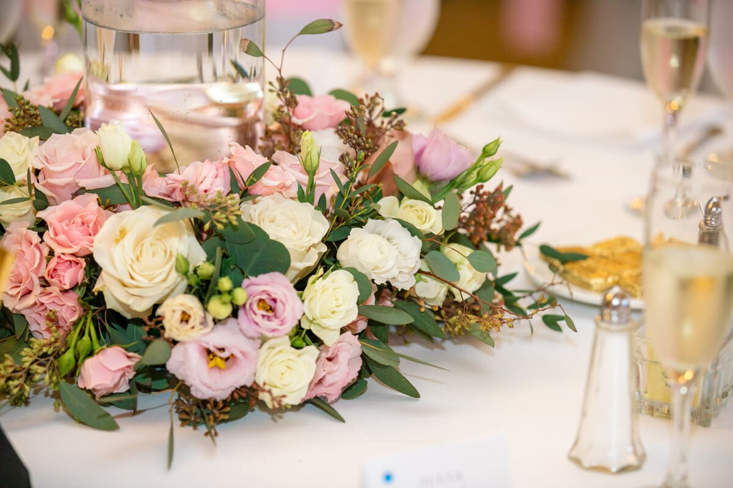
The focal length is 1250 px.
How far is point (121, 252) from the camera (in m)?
0.765
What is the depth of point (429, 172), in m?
0.888
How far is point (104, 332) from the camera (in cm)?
83.4
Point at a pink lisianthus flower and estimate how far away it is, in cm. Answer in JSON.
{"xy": [215, 362], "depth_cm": 76.9}
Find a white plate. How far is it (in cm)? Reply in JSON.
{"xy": [563, 288], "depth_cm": 99.2}
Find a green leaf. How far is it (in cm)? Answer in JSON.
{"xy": [85, 407], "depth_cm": 78.3}
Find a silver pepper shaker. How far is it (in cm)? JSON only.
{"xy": [609, 394], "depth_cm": 74.8}
